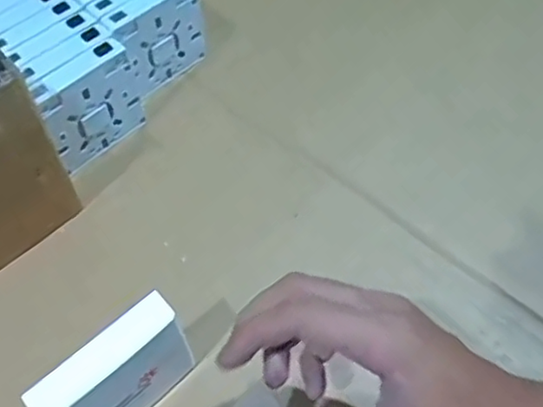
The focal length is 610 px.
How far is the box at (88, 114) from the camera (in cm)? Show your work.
Endpoints: (47, 130), (133, 74)
Actual size ≈ 8.2 cm
Size in pixels = √((133 − 47)² + (130 − 74)²) = 103 px
Depth = focal length × actual size ÷ size in pixels = 610 × 8.2 ÷ 103 = 48.6 cm
